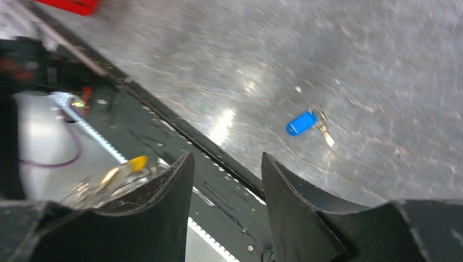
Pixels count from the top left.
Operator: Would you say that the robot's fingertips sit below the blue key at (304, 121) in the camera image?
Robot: Yes.
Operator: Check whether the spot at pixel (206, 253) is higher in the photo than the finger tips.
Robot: No.
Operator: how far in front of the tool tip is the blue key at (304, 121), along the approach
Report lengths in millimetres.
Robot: 152 mm.
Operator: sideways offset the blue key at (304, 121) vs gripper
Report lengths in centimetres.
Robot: Right 11.3 cm.
